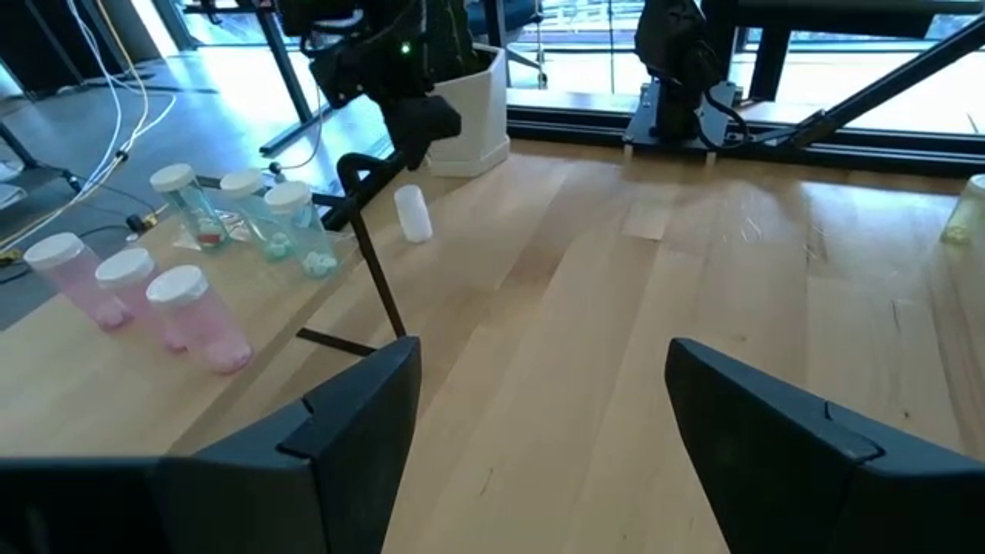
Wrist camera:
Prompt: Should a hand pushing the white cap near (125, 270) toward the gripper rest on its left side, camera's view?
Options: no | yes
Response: yes

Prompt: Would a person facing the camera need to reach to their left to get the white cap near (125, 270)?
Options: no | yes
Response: no

